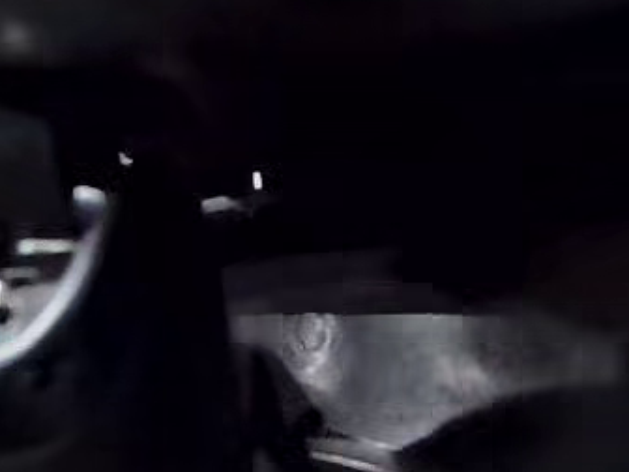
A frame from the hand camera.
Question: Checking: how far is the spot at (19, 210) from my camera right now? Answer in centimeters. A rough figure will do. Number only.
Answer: 6

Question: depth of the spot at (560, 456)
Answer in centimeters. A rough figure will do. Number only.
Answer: 13

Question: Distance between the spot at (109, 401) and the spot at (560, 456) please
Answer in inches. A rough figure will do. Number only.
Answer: 5

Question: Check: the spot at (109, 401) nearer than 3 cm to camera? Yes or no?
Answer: No.

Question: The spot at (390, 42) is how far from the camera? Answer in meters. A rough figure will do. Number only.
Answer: 0.06

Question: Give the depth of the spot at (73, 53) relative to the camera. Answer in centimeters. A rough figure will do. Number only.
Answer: 5

